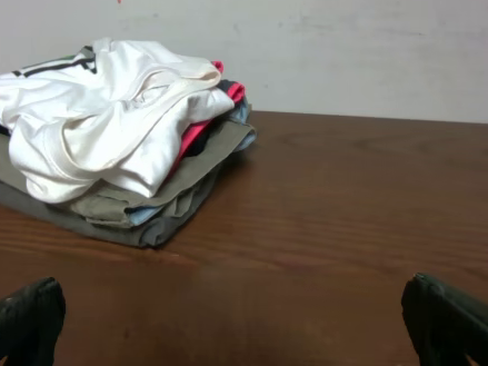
The olive-grey garment @ (149,234) sits 0.311 meters from the camera.
To be in line with the olive-grey garment @ (149,234), the fingertips should slide 0.074 meters to the left.
